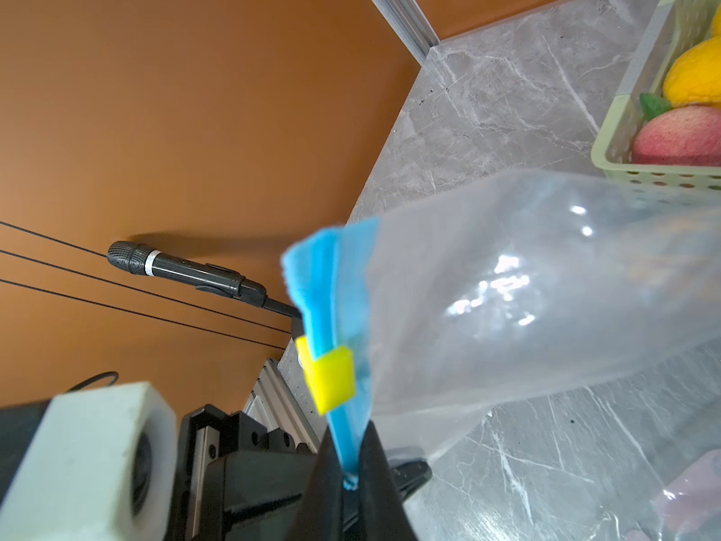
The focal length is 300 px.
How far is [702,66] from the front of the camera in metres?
0.247

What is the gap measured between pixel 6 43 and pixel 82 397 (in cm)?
53.0

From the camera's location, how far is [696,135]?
0.233 meters

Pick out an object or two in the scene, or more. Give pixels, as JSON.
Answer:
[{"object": "yellow slider", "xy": [331, 380]}, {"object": "zip-top bag", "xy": [536, 290]}]

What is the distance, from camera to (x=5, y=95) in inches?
13.90

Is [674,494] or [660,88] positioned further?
[660,88]

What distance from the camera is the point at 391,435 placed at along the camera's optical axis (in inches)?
14.22

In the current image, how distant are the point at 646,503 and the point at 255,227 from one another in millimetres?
585

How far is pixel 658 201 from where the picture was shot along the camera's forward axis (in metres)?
0.268

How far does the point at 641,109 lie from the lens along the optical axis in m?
0.270

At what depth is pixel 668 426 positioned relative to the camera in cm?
23.9

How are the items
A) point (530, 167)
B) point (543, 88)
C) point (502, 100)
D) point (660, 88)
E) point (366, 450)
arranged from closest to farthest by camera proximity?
point (366, 450) < point (660, 88) < point (530, 167) < point (543, 88) < point (502, 100)

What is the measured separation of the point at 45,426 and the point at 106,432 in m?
0.011

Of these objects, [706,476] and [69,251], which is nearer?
[706,476]

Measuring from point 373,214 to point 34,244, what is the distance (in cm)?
51.2

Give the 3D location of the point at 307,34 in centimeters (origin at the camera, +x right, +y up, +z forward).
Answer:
(-9.4, 38.9, 52.5)

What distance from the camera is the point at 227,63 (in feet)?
1.546

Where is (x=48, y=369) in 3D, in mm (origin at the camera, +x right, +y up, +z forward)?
(-486, -143, 459)
